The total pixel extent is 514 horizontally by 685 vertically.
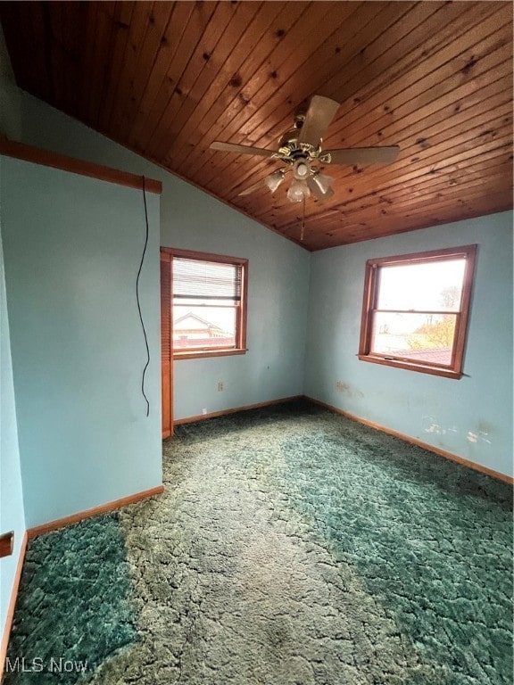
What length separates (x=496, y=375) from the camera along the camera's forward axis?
2580 millimetres

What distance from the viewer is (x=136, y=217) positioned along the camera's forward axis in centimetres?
193

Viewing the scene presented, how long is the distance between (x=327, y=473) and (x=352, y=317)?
2084 millimetres

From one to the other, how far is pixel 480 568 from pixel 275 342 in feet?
10.3

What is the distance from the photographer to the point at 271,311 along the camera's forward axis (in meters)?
4.18

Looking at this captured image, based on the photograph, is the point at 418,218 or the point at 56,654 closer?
the point at 56,654

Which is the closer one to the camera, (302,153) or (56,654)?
(56,654)

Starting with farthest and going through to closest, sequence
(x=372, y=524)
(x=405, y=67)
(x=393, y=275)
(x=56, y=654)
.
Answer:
(x=393, y=275) > (x=372, y=524) > (x=405, y=67) > (x=56, y=654)

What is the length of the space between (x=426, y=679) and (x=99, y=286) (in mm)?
2578

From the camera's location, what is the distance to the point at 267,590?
4.91 ft

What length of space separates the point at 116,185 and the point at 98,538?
2293mm

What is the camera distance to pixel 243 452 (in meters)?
2.88

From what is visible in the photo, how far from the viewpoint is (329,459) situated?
9.20 feet

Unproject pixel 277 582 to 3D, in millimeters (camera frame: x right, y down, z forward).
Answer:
(110, 1317, 1539)

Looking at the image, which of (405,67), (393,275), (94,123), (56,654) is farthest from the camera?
(393,275)

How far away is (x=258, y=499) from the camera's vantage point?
220 cm

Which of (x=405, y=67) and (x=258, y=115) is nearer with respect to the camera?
(x=405, y=67)

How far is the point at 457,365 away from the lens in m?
2.82

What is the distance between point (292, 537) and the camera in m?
1.85

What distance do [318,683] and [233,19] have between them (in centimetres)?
310

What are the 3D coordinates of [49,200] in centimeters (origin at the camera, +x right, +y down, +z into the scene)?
(-124, -85, 167)

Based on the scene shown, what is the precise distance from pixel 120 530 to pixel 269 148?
122 inches

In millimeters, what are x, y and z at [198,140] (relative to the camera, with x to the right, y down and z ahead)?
(-529, -1829, 2543)
